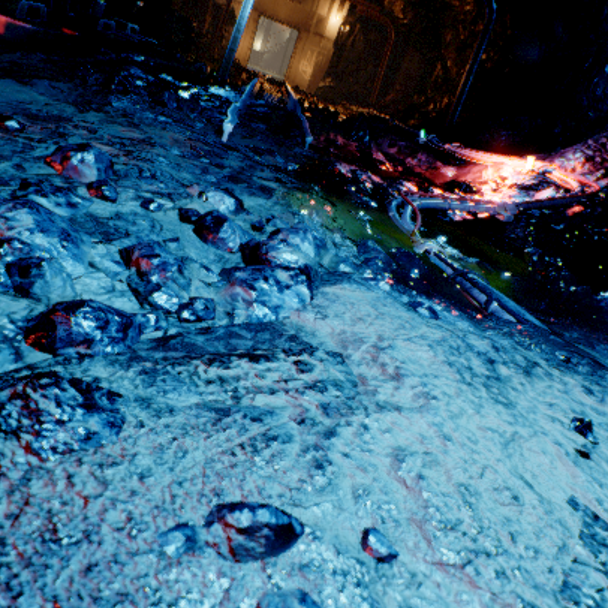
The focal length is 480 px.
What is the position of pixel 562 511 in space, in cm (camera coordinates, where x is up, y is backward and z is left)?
(-44, -103, -55)

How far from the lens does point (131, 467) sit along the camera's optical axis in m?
0.74

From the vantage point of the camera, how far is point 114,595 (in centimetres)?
54

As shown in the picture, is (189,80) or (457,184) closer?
(457,184)

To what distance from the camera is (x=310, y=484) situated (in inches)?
32.7

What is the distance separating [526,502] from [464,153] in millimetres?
7092

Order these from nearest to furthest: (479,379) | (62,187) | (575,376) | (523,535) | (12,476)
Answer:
(12,476) → (523,535) → (479,379) → (62,187) → (575,376)

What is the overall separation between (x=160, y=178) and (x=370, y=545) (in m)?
2.00

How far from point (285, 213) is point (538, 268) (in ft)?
8.77

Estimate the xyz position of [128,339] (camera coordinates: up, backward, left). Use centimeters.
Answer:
(-9, -112, 42)

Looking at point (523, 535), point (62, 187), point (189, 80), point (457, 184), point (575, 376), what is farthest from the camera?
point (189, 80)

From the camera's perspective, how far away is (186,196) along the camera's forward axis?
87.0 inches

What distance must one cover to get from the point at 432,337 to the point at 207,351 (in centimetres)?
82

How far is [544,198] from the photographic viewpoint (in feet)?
16.1

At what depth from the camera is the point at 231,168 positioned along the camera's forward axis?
10.4ft

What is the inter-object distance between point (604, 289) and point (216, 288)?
3.75 m

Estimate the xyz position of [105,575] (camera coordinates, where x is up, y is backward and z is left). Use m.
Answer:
(-0.34, -0.56, 0.25)

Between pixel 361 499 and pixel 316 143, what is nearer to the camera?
pixel 361 499

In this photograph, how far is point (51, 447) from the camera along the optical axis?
72cm

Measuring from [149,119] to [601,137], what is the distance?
6373 millimetres

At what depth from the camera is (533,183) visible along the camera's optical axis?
558cm

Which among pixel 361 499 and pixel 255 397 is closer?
pixel 361 499

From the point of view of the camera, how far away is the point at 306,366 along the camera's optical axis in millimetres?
1249
